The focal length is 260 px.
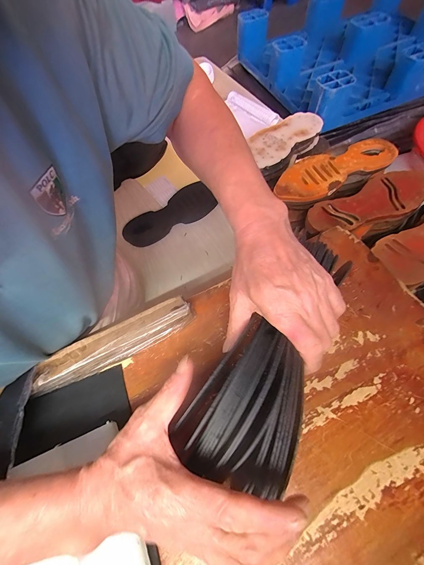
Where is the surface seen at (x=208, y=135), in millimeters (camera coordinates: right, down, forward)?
(-4, -165, 289)

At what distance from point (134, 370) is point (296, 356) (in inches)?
8.14

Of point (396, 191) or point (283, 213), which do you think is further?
point (396, 191)

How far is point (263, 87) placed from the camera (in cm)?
104.4

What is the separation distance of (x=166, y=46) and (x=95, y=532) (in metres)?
0.430

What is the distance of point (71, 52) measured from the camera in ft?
0.638

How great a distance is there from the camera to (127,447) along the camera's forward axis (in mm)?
201

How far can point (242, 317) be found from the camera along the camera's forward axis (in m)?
0.269

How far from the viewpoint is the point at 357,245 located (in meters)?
0.385

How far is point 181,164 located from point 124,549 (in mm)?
738

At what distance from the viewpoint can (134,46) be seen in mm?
231

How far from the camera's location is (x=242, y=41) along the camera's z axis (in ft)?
3.428

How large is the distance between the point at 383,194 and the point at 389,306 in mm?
299

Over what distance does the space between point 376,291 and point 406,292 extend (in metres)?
0.040

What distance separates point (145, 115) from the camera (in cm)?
27.5

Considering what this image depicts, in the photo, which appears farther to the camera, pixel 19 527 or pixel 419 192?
pixel 419 192

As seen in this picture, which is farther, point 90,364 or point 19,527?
point 90,364

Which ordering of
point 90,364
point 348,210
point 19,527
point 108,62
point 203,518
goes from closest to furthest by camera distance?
point 203,518
point 19,527
point 108,62
point 90,364
point 348,210

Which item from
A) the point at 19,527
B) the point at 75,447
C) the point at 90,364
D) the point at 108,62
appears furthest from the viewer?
the point at 90,364

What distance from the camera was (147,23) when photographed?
242 mm

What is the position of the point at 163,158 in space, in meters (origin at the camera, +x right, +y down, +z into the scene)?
(-0.136, -0.351, 0.730)

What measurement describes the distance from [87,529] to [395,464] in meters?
0.290

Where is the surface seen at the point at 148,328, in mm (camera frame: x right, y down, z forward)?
(-81, 59, 331)
